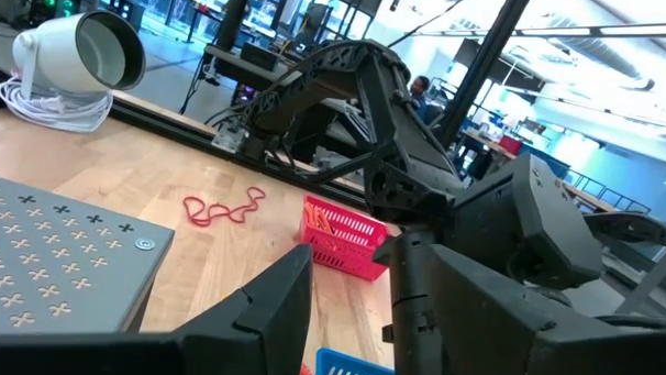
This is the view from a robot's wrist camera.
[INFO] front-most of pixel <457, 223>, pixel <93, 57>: pixel <457, 223>
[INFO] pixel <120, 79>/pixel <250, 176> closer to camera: pixel <120, 79>
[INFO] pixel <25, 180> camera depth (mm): 410
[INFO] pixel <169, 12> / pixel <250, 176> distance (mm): 4465
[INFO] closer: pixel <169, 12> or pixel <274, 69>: pixel <274, 69>
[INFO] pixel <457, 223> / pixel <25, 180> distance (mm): 472
